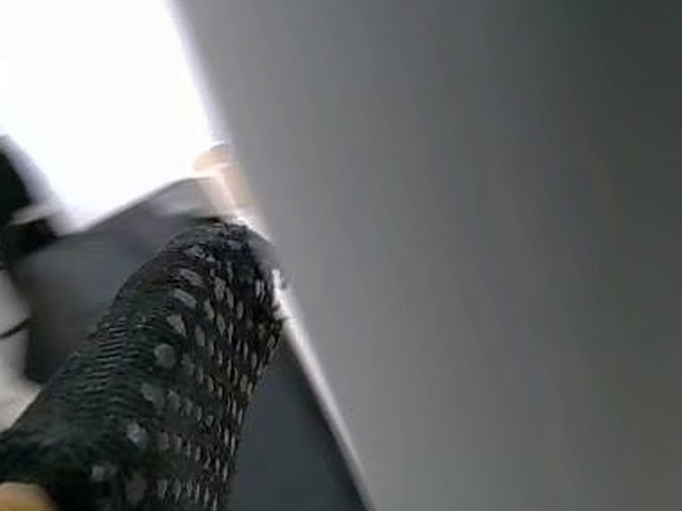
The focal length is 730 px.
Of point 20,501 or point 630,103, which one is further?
point 20,501

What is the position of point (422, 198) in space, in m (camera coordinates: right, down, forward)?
(0.005, -0.004, 0.045)

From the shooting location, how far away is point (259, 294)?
83 millimetres

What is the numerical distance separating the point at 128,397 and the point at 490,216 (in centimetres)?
3.5

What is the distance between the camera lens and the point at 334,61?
0.140 ft

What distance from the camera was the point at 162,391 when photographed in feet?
0.208

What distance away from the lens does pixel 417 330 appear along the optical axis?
2.04 inches

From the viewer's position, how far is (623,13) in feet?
0.113

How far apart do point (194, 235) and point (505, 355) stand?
0.158 feet

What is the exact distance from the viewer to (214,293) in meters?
0.077

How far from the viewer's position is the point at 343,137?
0.045 meters

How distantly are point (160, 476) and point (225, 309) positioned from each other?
0.066ft

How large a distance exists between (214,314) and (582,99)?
0.048 metres

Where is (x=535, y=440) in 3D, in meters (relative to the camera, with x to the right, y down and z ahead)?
(0.014, 0.014, 0.052)

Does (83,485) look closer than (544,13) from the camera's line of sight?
No

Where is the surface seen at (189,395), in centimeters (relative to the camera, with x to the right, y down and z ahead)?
(-1.3, 1.2, 6.6)

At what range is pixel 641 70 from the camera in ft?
0.119

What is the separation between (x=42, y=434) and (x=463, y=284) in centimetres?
3.5

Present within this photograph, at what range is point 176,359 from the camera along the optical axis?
2.63 inches
